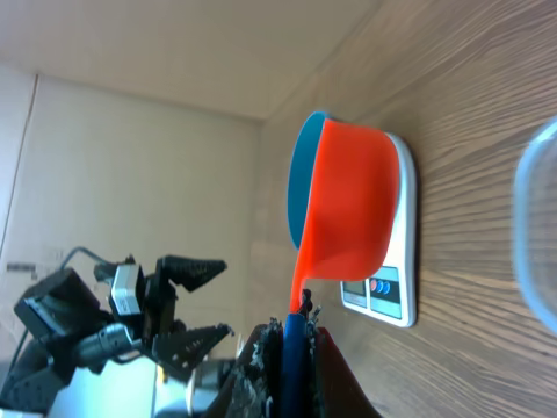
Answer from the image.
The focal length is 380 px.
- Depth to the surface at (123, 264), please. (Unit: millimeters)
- 433 mm
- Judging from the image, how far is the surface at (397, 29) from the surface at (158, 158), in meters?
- 0.826 m
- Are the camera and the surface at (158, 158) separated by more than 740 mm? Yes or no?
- yes
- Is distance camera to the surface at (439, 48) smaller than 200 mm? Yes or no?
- no
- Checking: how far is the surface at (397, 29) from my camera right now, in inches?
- 19.0 in
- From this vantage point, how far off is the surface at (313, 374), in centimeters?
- 6.9 cm
